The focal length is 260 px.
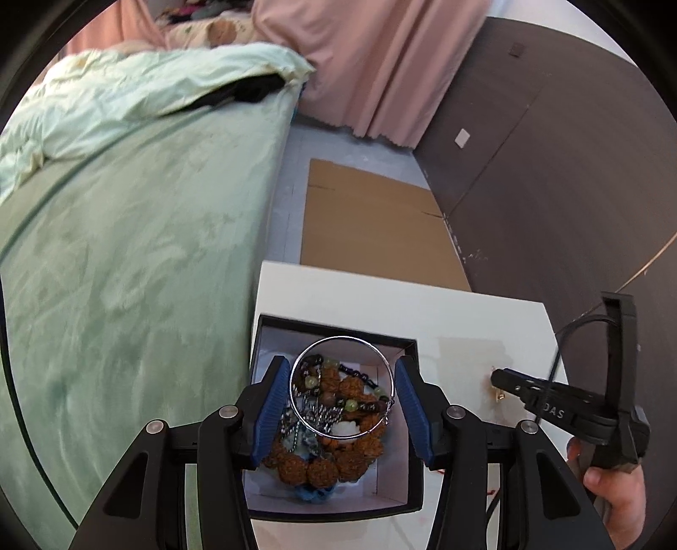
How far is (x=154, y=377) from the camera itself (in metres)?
0.15

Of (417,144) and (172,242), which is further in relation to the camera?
(417,144)

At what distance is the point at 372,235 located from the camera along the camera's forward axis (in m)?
0.96

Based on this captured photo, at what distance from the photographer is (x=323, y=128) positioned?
136.2 centimetres

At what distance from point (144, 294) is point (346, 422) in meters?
0.19

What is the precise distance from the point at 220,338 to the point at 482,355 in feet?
0.86

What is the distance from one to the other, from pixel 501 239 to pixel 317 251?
2.231 ft

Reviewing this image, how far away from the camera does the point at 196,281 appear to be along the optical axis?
0.20m

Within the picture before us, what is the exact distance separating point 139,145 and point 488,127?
1245 mm

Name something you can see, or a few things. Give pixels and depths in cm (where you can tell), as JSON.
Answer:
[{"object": "silver bangle", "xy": [342, 385]}, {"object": "black box", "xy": [416, 486], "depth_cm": 11.8}]

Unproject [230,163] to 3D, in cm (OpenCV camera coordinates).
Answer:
(-15.3, -18.1, 30.5)

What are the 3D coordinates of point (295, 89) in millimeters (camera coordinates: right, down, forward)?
(-135, -609, 589)

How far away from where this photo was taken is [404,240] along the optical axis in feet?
3.29

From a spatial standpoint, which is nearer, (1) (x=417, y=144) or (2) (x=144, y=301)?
(2) (x=144, y=301)

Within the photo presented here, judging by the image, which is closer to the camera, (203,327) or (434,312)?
(203,327)

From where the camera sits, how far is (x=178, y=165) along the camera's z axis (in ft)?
0.89

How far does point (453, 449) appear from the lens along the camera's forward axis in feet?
0.19

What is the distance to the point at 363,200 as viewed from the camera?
1.06 metres
